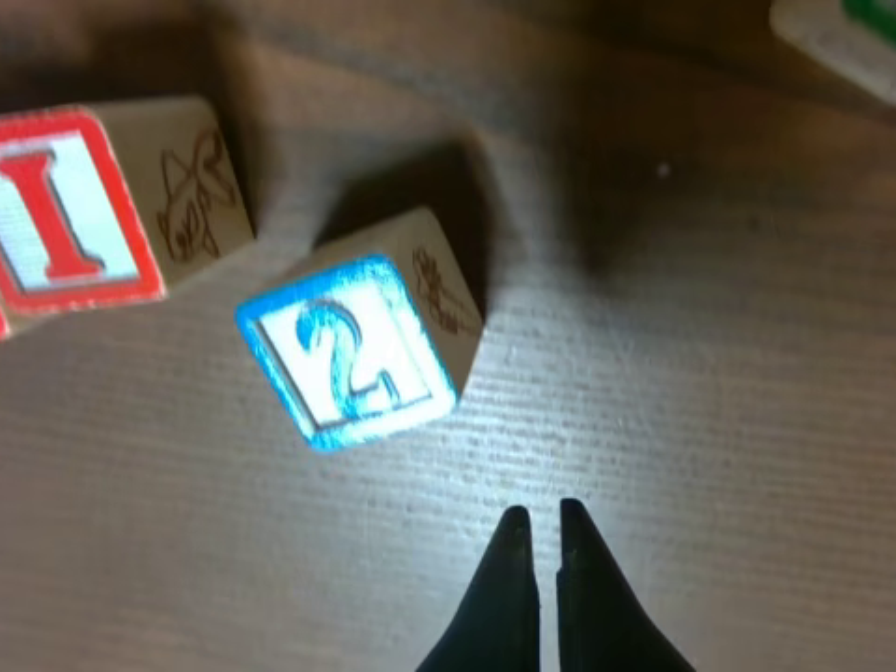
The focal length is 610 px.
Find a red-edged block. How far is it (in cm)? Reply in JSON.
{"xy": [94, 206], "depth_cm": 9.2}
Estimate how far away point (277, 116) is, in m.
0.113
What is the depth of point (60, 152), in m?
0.089
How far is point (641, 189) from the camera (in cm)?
11.3
